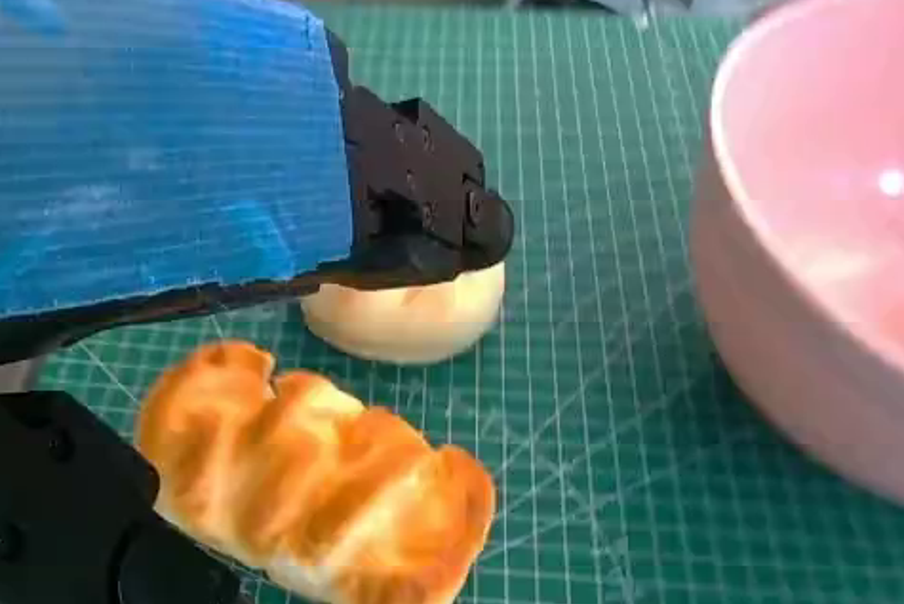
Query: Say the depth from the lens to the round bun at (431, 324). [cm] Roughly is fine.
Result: 26 centimetres or so.
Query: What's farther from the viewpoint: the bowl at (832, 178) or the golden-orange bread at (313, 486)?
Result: The bowl is further away.
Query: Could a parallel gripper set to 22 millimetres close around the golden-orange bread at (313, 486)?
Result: no
